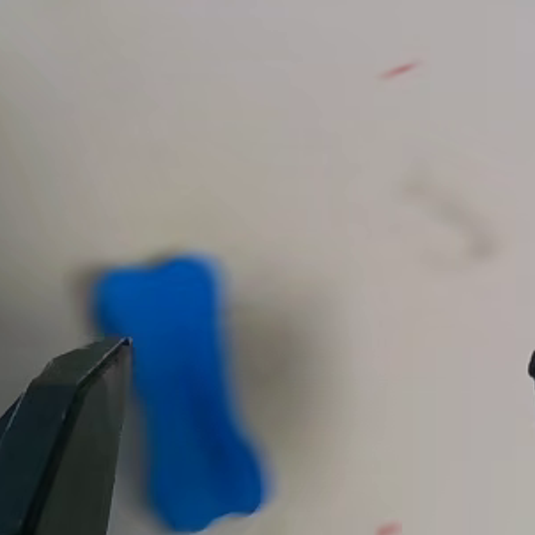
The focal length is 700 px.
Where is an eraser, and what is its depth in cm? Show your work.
Position in the image: (181, 394)
Opposite edges: (149, 264), (207, 525)
Size in pixels = √((207 - 149)² + (525 - 264)²) = 267 px
Real size ≈ 6.9 cm
Depth = focal length · real size / size in pixels = 700 · 6.9 / 267 = 18.1 cm
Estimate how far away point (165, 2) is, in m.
0.205
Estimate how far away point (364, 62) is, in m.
0.210
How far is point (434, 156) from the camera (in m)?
0.209
